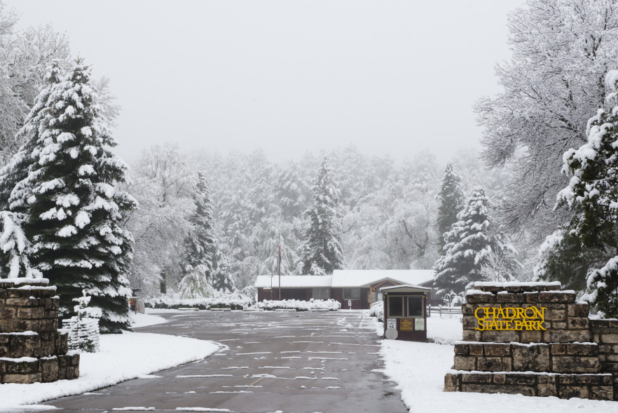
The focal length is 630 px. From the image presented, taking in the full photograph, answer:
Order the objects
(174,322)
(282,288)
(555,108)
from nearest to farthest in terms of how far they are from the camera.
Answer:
(555,108) < (174,322) < (282,288)

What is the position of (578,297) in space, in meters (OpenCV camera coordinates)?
(8.49, 2.87, 19.65)

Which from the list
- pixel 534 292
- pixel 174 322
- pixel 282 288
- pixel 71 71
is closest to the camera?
pixel 534 292

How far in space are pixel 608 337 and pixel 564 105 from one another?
1185 centimetres

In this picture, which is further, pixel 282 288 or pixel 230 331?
pixel 282 288

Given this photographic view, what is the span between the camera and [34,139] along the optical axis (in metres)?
30.8

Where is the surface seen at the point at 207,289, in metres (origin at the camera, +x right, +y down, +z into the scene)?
(-11.73, 9.58, 72.65)

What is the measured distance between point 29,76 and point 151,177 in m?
29.6

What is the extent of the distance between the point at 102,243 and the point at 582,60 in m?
22.1

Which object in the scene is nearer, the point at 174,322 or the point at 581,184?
the point at 581,184

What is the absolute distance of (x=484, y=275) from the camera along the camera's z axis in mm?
55092

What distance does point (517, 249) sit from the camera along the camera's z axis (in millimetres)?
65893

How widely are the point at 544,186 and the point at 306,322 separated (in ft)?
83.3

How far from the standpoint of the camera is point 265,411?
414 inches

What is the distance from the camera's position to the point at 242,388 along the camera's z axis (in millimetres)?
13502

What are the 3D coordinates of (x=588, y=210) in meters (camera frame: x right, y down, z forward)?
(5.71, 0.09, 12.76)

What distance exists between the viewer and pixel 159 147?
63726 millimetres

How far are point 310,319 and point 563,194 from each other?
3361 centimetres

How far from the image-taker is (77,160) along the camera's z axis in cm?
3076

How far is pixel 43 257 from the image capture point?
29044 mm

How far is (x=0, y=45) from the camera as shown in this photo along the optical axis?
29559mm

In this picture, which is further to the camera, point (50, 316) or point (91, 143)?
point (91, 143)

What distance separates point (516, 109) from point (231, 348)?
1395cm
